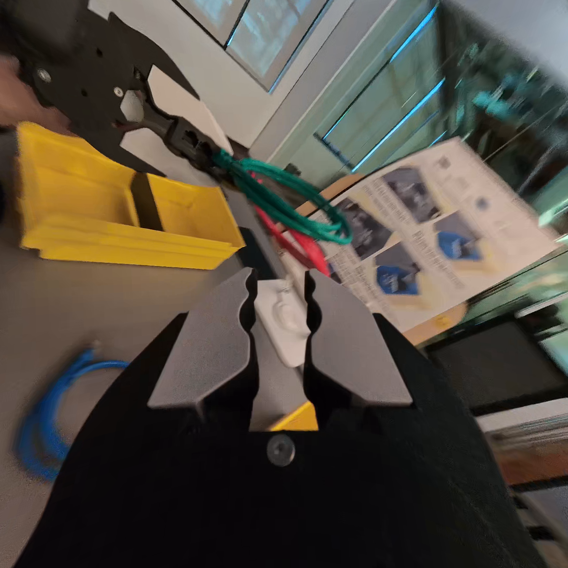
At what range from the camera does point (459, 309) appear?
39.2 cm

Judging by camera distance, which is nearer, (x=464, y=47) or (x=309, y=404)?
(x=309, y=404)

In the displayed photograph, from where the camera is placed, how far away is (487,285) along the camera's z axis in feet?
1.277

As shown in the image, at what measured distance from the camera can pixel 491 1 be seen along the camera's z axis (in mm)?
2011

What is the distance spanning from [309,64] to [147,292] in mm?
3650

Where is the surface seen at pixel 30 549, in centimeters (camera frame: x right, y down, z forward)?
(-4.4, 4.6, 4.1)

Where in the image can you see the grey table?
(91, 308)

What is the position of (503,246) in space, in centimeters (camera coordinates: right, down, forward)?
(37.9, -6.5, 41.2)

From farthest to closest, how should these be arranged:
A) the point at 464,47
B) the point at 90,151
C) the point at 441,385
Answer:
the point at 464,47, the point at 90,151, the point at 441,385

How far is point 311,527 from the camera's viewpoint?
1.59 inches

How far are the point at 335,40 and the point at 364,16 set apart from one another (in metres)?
0.324

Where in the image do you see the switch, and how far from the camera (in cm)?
[190,143], 21.7 cm

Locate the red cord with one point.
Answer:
(308, 245)

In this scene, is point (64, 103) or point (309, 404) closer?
point (64, 103)

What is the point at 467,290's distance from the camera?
392mm

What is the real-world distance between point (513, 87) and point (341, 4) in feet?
6.895

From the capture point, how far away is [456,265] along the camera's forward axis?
0.406 m

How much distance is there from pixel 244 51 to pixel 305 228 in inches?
132.59

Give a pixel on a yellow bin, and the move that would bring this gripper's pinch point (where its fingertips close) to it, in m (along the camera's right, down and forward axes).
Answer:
(123, 215), offset (-0.297, -0.120, 0.297)

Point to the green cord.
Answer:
(292,208)

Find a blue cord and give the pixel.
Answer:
(46,414)

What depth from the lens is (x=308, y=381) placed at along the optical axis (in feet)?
0.240

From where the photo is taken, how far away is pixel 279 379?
0.480 meters
